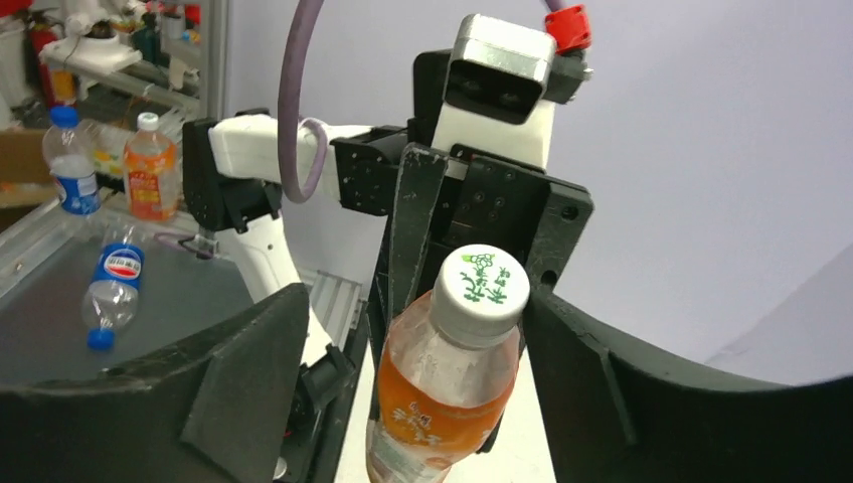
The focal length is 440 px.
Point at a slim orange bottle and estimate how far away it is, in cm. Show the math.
Location: (152, 176)
Edge pixels: (152, 113), (152, 220)
Span in the image = 220 - 113 = 107 px
True span ≈ 19.7 cm
Distance = focal length * true span / span in the image = 440 * 19.7 / 107 = 81.0 cm
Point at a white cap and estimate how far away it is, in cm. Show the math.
Location: (481, 291)
Edge pixels: (463, 344), (496, 248)
Span in the image = sqrt((496 - 463)^2 + (344 - 248)^2) = 102 px
True span ≈ 3.3 cm
Distance = focal length * true span / span in the image = 440 * 3.3 / 102 = 14.2 cm
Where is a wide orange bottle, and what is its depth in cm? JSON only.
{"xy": [449, 364], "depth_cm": 14.8}
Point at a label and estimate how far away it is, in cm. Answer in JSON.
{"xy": [123, 257], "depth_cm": 69.5}
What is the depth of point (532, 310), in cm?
13.7
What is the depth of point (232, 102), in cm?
66.0
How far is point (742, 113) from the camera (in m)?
0.591
